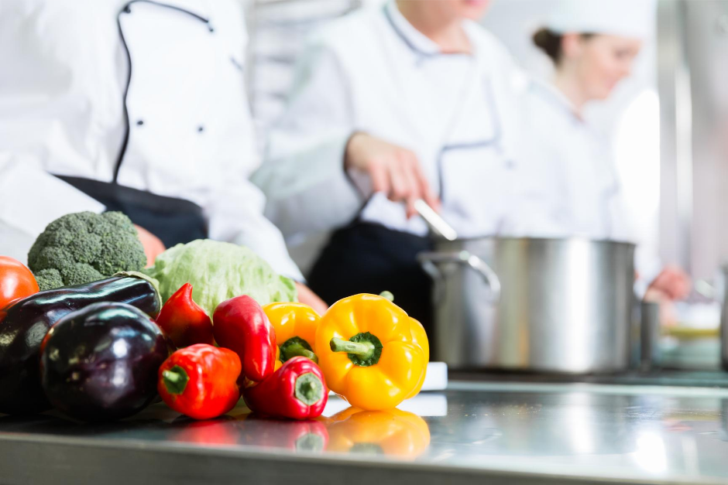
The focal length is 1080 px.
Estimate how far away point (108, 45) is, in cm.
137.3
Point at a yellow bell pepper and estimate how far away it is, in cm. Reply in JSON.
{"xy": [372, 351], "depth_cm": 92.6}
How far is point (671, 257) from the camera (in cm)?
188.9
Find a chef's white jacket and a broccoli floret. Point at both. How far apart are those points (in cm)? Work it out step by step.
Chef's white jacket: pixel (575, 178), depth ~ 188.4 cm
Broccoli floret: pixel (85, 249), depth ~ 108.4 cm
Difference across the image ~ 66.1 cm
Depth difference = 188.4 - 108.4 = 80.0 cm
Distance = sqrt(difference across the image**2 + depth difference**2) = sqrt(66.1**2 + 80.0**2) = 103.8 cm
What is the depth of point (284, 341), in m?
0.967
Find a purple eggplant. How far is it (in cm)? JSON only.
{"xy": [102, 362], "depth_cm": 78.1}
